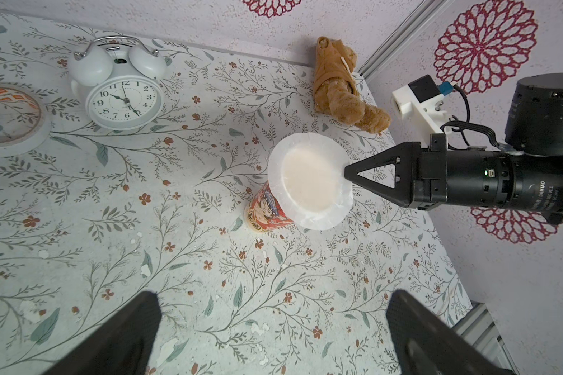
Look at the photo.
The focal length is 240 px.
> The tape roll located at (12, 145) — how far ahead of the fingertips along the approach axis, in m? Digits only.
0.219
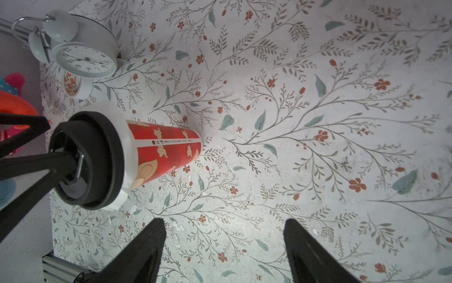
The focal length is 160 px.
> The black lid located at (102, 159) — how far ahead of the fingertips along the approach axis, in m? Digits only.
0.053
